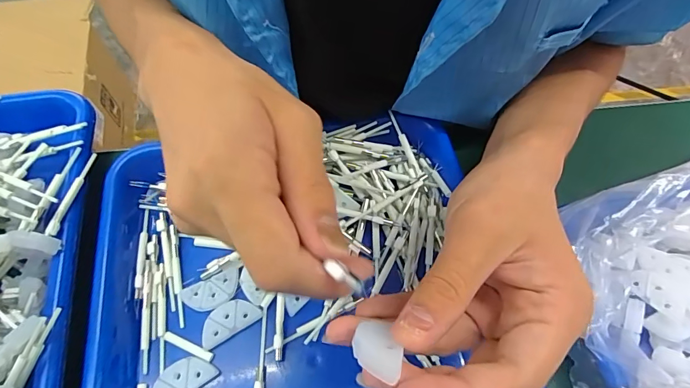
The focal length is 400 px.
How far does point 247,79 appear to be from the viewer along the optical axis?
17.4 centimetres

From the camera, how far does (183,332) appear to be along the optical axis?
0.832ft

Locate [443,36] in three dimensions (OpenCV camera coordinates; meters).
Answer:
(0.053, -0.084, 0.215)

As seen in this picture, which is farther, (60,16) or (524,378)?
(60,16)

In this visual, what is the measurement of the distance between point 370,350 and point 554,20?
0.197 meters

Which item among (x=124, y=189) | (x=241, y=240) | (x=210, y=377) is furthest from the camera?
(x=124, y=189)

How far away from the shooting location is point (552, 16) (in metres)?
0.215

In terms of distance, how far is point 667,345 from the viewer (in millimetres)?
251

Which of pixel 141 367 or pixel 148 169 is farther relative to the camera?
pixel 148 169

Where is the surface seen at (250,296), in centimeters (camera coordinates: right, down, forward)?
(-6.1, 6.6, 25.8)

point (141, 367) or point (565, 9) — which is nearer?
point (565, 9)

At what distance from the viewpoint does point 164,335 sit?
0.822 feet

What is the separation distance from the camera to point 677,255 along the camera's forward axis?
270 mm

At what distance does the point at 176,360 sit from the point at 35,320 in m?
0.078

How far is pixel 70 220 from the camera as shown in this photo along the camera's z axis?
25.6 cm

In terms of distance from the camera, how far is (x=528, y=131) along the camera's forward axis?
227 mm

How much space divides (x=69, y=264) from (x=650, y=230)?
0.350 meters

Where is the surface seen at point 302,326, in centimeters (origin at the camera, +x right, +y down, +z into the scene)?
(-2.7, 8.5, 25.7)

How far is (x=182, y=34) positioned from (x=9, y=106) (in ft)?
0.642

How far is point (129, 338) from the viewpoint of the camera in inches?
9.89

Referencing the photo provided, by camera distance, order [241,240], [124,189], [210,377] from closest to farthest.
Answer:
[241,240]
[210,377]
[124,189]

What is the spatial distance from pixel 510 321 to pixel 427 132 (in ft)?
0.563

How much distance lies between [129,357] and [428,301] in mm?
197
